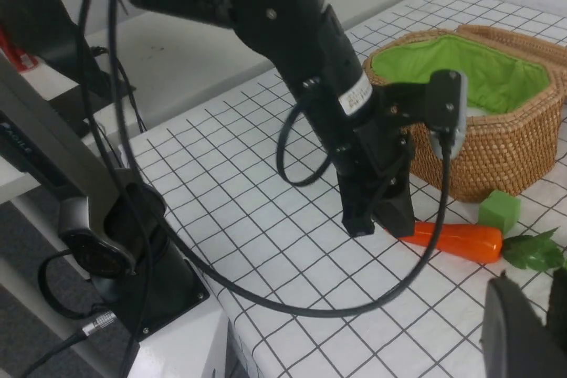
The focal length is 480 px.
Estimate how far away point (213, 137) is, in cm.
85.3
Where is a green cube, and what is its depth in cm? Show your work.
Position in the image: (500, 206)
Endpoints: (480, 203), (518, 219)
Apparent size = sqrt((518 - 480)^2 + (219 - 203)^2) = 41 px
Physical size: about 4.8 cm
Distance = focal length * physical size / apparent size = 480 * 4.8 / 41 = 56.2 cm
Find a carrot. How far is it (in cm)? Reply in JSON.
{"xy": [470, 240], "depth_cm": 53.5}
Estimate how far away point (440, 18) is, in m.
1.042
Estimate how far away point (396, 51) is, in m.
0.726
